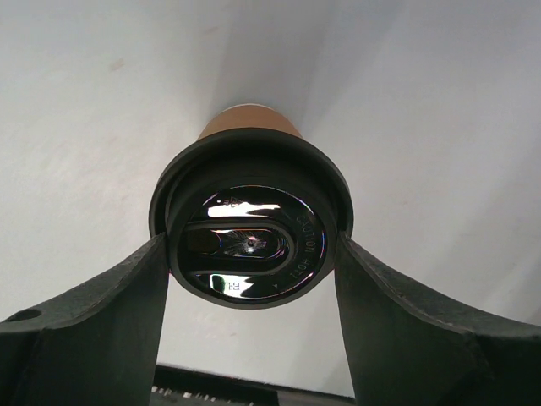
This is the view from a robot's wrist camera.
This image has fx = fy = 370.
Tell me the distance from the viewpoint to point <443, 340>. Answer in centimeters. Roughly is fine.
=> 6 centimeters
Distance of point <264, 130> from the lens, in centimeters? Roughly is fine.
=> 14 centimeters
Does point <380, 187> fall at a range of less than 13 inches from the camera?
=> yes
